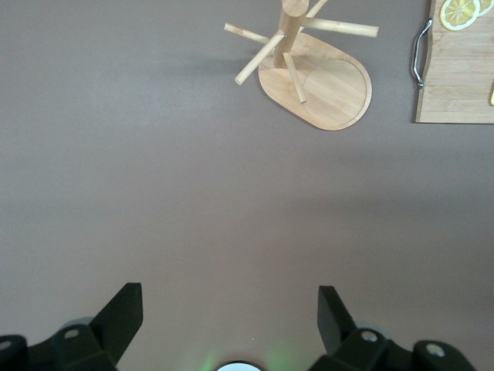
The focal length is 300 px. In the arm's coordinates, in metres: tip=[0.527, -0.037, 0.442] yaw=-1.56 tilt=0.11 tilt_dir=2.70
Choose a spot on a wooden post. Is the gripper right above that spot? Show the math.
Wooden post: at (292, 23)
Where the gripper would land: (254, 179)
Offset right in the picture ~ 0.049 m
Offset up in the picture ~ 0.197 m
Picture right, in the arm's axes = (cos(yaw), sin(yaw)) = (cos(-1.56), sin(-1.56)) = (0.011, -1.000)
Picture up, in the arm's axes = (-sin(yaw), cos(yaw)) = (1.000, 0.011)
Move = offset right * picture right + offset up * picture up = 0.049 * (0.011, -1.000) + 0.197 * (1.000, 0.011) = (0.198, -0.047) m
Goal = tip + move = (0.527, -0.037) + (0.198, -0.047) = (0.725, -0.084) m
Distance to move = sqrt(0.198**2 + (-0.047)**2) = 0.204 m
Lined up (within 0.02 m)? 0.204 >= 0.02, so no
